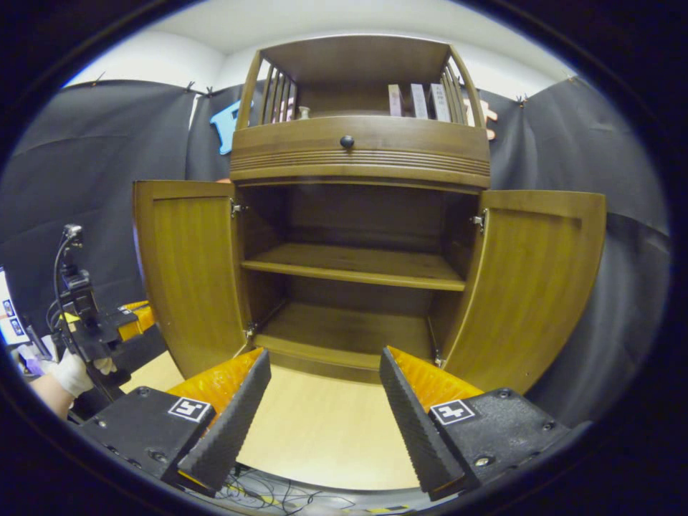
Find the light wooden tabletop and give the pixel. Answer in JSON.
Answer:
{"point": [311, 430]}
Distance between the surface at x=342, y=252 and the surface at x=167, y=208 please
Measure in centimeters. Round it. Answer in JSON.
Answer:
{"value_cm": 52}
From this vantage point, how far off is the round dark knob? Measure in centimeters. Round it. Answer in JSON.
Answer:
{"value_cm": 40}
How much distance separates the camera from the surface at x=228, y=198? Measure in centimeters. Round it. Answer in JSON.
Answer:
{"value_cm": 47}
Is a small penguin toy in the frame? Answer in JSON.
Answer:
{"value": false}
